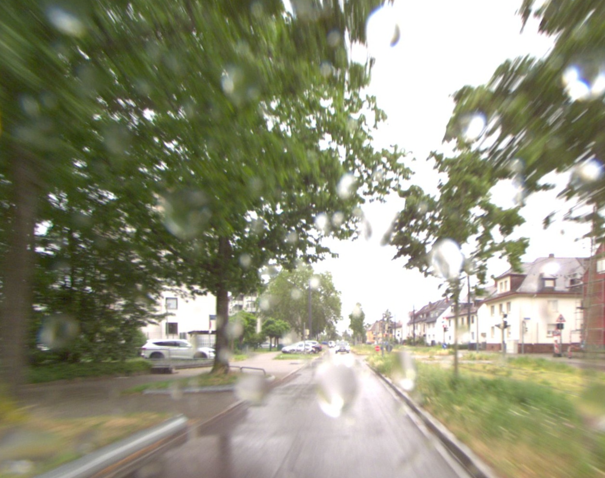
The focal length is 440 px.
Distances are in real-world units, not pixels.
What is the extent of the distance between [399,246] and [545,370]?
14695 millimetres

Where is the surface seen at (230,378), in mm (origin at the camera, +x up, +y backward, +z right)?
(-4945, -15296, -2552)

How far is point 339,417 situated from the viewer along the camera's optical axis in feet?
29.7

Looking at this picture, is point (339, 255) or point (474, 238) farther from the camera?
point (339, 255)

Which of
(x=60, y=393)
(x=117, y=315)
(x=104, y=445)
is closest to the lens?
(x=104, y=445)

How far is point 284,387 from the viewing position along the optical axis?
15.6 metres

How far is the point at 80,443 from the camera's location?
6.00m

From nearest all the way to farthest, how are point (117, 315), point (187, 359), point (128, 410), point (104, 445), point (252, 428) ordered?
point (104, 445) < point (252, 428) < point (128, 410) < point (117, 315) < point (187, 359)

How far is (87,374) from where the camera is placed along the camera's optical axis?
16.1 metres

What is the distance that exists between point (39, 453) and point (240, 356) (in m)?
34.1

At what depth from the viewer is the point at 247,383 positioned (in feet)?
47.7

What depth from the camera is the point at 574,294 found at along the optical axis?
151 feet

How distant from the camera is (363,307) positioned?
194 feet

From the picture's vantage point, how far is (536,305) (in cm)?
4635

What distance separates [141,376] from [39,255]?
246 inches

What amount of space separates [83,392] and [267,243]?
7.94m

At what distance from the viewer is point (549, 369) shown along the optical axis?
2051cm

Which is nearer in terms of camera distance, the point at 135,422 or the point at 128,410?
the point at 135,422

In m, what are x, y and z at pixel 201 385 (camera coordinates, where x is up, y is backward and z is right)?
(-4.75, -14.03, -3.28)

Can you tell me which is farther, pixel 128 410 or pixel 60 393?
pixel 60 393

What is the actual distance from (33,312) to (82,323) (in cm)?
172

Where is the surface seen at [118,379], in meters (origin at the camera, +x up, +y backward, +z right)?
(-5.78, -18.08, -7.53)

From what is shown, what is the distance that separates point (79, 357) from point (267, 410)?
29.5ft
